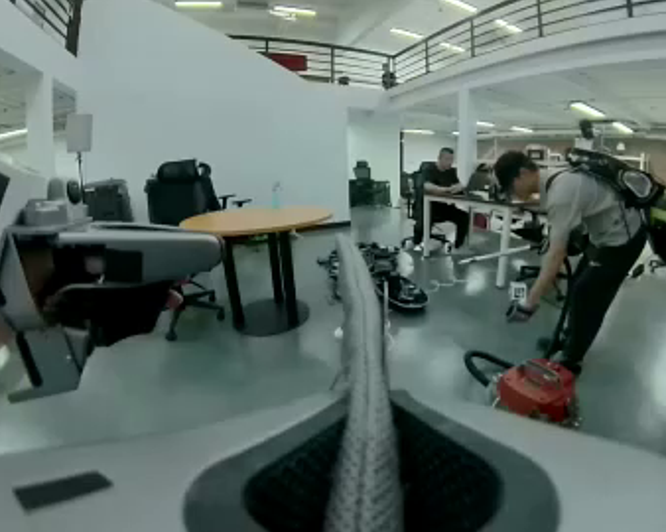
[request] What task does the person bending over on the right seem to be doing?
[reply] They seem to be handling or setting up a red vacuum cleaner on the floor.
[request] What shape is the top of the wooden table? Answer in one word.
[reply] Round
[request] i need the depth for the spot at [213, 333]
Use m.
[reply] 2.02
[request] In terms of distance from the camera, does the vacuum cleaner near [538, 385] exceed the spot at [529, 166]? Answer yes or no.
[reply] no
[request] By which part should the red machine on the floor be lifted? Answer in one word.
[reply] Handle
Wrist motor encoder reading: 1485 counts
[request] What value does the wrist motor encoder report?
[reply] 1485 counts
